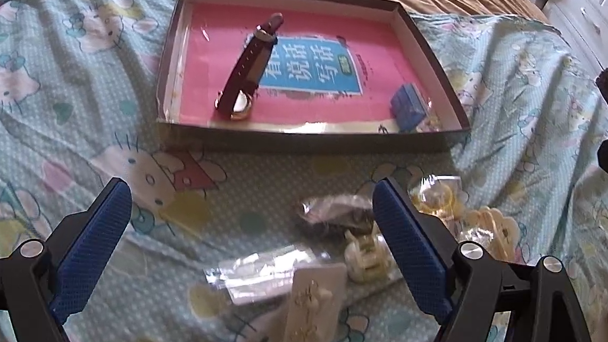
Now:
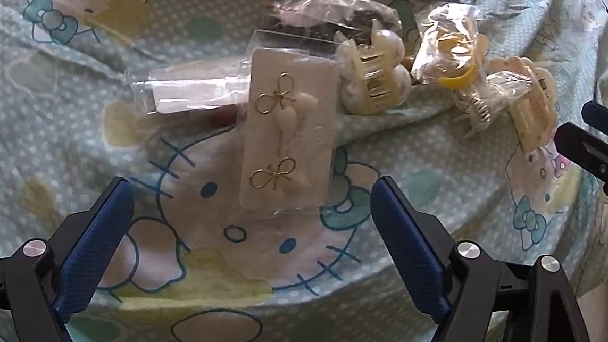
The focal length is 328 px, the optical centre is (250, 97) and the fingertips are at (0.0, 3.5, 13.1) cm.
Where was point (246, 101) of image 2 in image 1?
[288, 294]
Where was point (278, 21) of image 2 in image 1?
[306, 222]
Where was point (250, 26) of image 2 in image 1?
[285, 219]
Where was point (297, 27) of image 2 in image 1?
[319, 223]
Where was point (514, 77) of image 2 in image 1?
[480, 234]
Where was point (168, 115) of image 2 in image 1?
[239, 305]
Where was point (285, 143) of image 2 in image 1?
[311, 318]
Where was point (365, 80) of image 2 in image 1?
[363, 267]
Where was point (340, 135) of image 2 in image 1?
[344, 303]
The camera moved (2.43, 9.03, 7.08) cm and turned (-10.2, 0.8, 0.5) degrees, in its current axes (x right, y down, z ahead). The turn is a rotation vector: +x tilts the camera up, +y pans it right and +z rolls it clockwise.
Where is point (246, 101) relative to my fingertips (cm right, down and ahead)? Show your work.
In image 1: (288, 294)
Lens distortion: too large to triangulate
Depth ~ 13.7 cm
Right of the camera = (x - centre x) * depth / focal length = (246 - 250) * 13.7 / 328 = -0.2 cm
Down from the camera = (y - centre y) * depth / focal length = (101 - 97) * 13.7 / 328 = 0.2 cm
Offset = (right, down, depth) - fingertips = (-0.2, 0.2, 13.7) - (0.0, 3.5, 13.1) = (-0.2, -3.3, 0.6) cm
Between the fingers? no
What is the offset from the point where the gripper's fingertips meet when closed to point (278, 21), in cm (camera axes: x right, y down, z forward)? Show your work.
In image 1: (306, 222)
Lens distortion: too large to triangulate
Depth ~ 17.0 cm
Right of the camera = (x - centre x) * depth / focal length = (278 - 250) * 17.0 / 328 = 1.5 cm
Down from the camera = (y - centre y) * depth / focal length = (21 - 97) * 17.0 / 328 = -3.9 cm
Offset = (right, down, depth) - fingertips = (1.5, -3.9, 17.0) - (0.0, 3.5, 13.1) = (1.5, -7.4, 3.9) cm
Between the fingers? no
